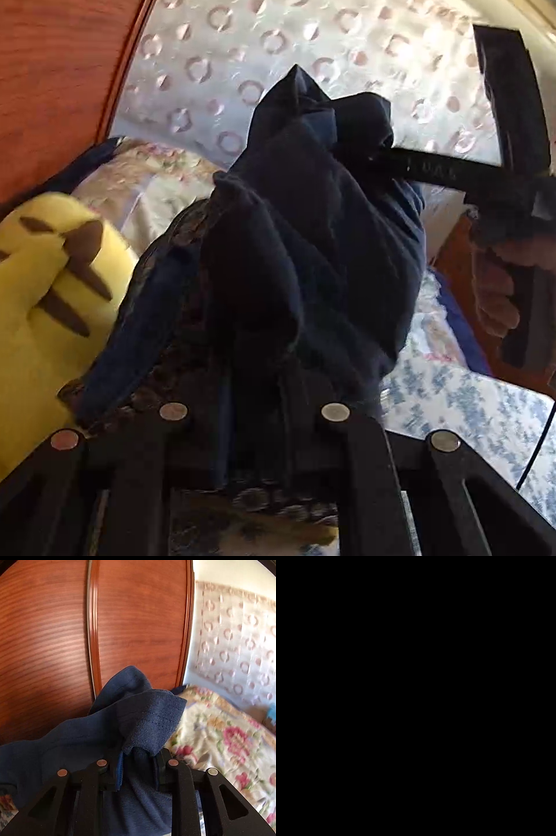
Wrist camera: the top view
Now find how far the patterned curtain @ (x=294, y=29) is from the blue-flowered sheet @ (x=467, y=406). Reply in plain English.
The distance is about 1.825 metres.
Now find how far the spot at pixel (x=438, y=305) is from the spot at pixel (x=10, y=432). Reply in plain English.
The distance is about 1.324 metres.
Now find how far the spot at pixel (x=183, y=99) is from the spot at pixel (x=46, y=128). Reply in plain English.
The distance is about 1.263 metres.
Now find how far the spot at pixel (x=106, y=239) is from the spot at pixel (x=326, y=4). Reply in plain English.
The distance is about 1.770 metres.
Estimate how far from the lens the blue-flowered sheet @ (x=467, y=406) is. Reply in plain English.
Maybe 0.355 metres.
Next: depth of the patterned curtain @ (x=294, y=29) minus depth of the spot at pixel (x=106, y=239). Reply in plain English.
1.134 metres, approximately.
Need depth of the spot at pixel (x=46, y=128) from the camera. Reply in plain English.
I'd say 0.611 metres.
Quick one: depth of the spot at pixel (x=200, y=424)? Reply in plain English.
Looks like 0.076 metres.
